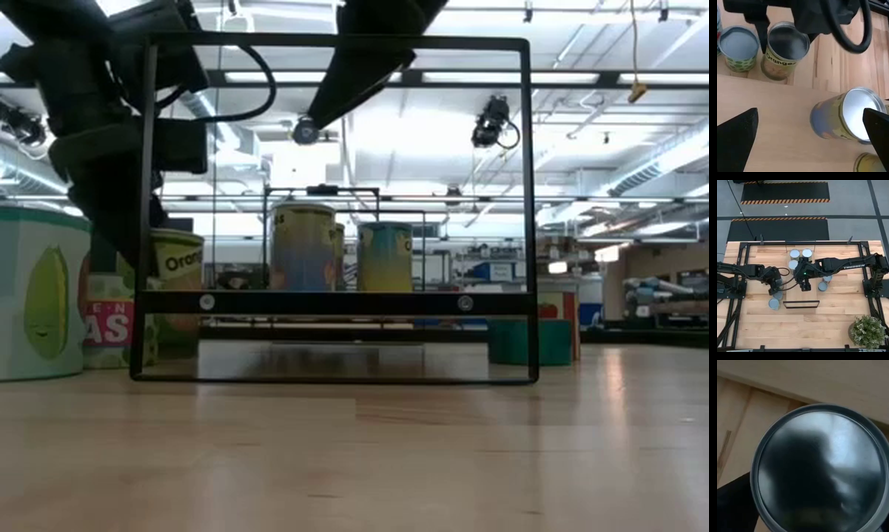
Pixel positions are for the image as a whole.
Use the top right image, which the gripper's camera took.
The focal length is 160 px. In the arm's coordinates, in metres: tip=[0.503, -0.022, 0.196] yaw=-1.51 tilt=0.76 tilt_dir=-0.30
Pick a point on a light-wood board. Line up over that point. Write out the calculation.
Light-wood board: pixel (742, 100)
Where the gripper would land: (774, 128)
Offset right in the picture ≈ -0.054 m
Offset up in the picture ≈ 0.042 m
Picture right, in the arm's axes = (cos(yaw), sin(yaw)) = (cos(-1.51), sin(-1.51)) = (0.061, -0.998)
Picture up, in the arm's axes = (-sin(yaw), cos(yaw)) = (0.998, 0.061)
Move = offset right * picture right + offset up * picture up = -0.054 * (0.061, -0.998) + 0.042 * (0.998, 0.061) = (0.039, 0.056) m
Goal = tip + move = (0.503, -0.022) + (0.039, 0.056) = (0.542, 0.034) m
Distance to move = sqrt(0.039^2 + 0.056^2) = 0.068 m
Lined up before moving (within 0.02 m)? 0.068 >= 0.02, so no
